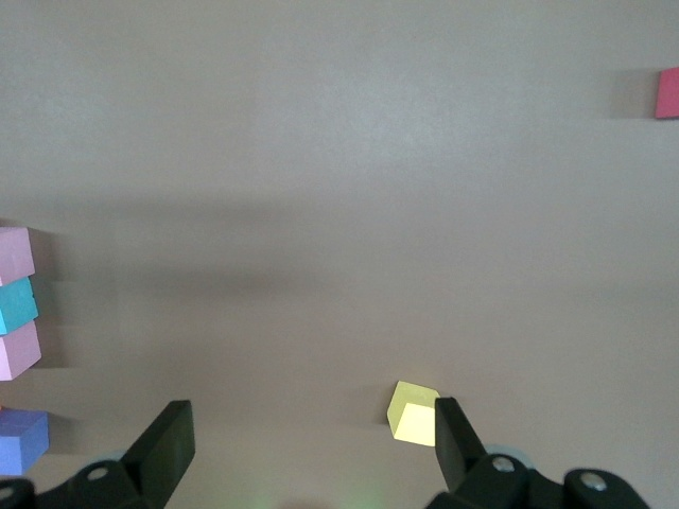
Prompt: Gripper-to-yellow block at x=411, y=407 alignment offset, please.
Response: 109 millimetres right / 194 millimetres down

Prompt: Camera-to-yellow block at x=411, y=407 range?
Response: 563 millimetres

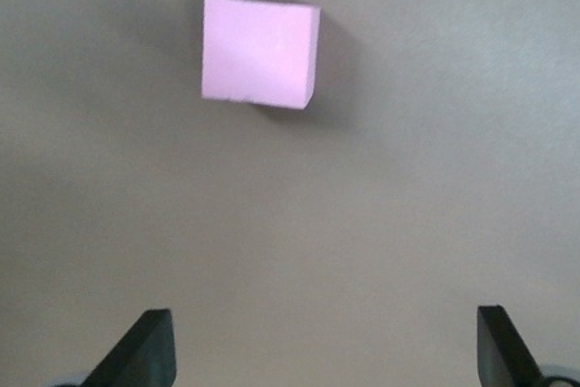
Prompt: Gripper-to-pink block at x=258, y=44 alignment offset, please.
Response: 47 millimetres left / 91 millimetres up

Prompt: Camera-to-pink block at x=258, y=44 range?
Response: 296 millimetres

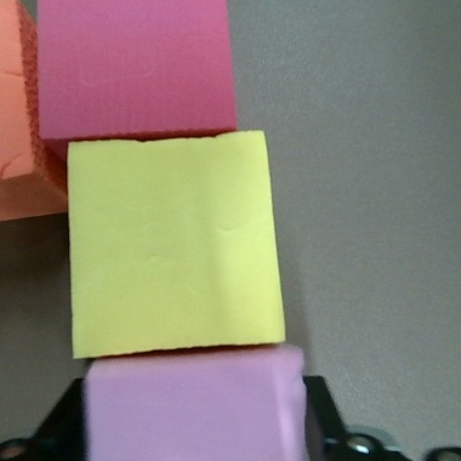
Prompt: Gripper-to-pink block at x=135, y=40 alignment offset, please.
Response: 18 millimetres left / 118 millimetres up

Prompt: Camera-to-pink block at x=135, y=40 range?
Response: 143 millimetres

